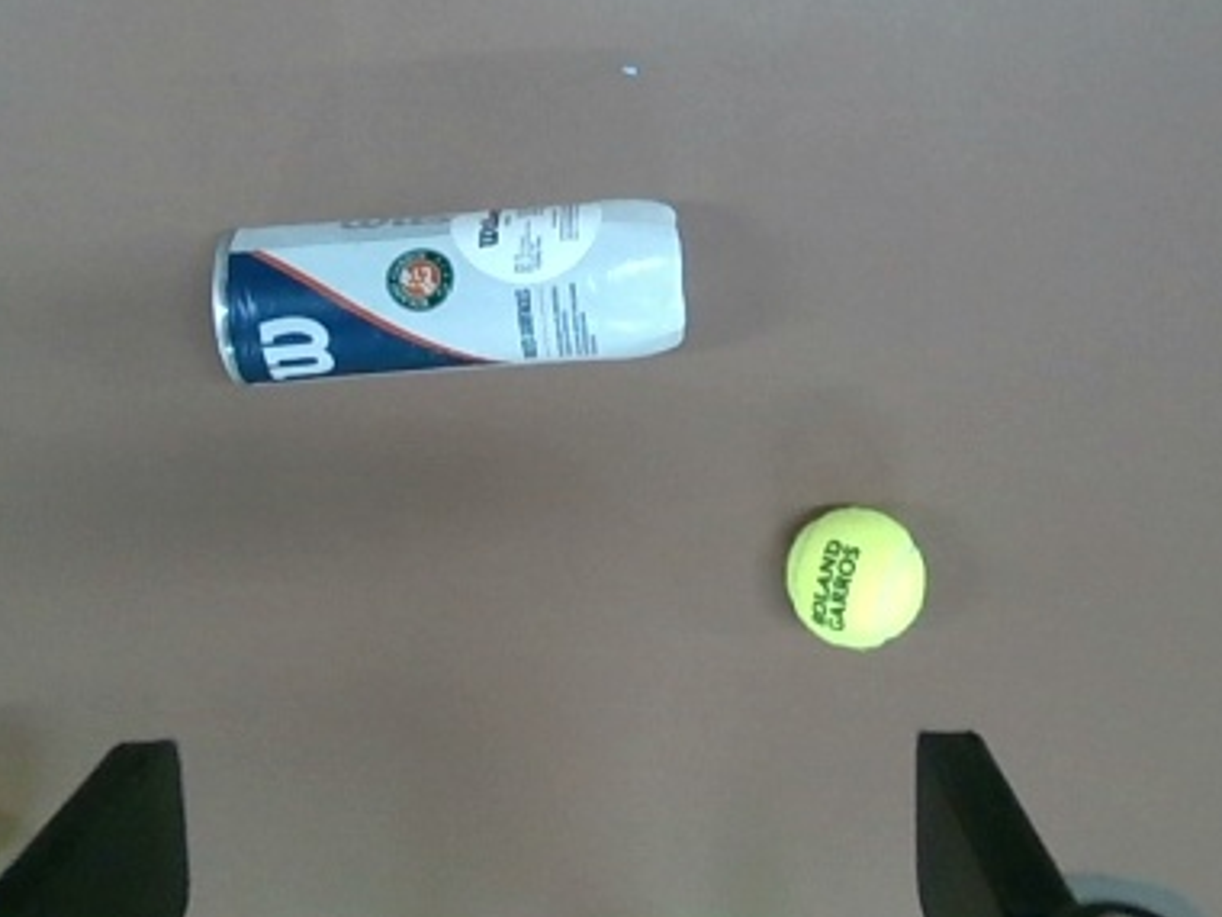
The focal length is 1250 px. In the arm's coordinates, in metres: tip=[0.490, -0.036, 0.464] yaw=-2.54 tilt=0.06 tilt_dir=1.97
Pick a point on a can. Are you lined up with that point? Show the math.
Can: pixel (551, 281)
Spot straight below the gripper: (612, 280)
Error right in the image: about -0.027 m
Error up in the image: about 0.001 m
Image right, in the arm's axes = (cos(yaw), sin(yaw)) = (cos(-2.54), sin(-2.54)) = (-0.824, -0.566)
Image up, in the arm's axes = (-sin(yaw), cos(yaw)) = (0.566, -0.824)
Move = error right * image right + error up * image up = -0.027 * (-0.824, -0.566) + 0.001 * (0.566, -0.824) = (0.023, 0.014) m
New position = tip + move = (0.490, -0.036) + (0.023, 0.014) = (0.513, -0.022) m
Length of the move = sqrt(0.023^2 + 0.014^2) = 0.027 m
Lined up (within 0.02 m)? 0.027 >= 0.02, so no
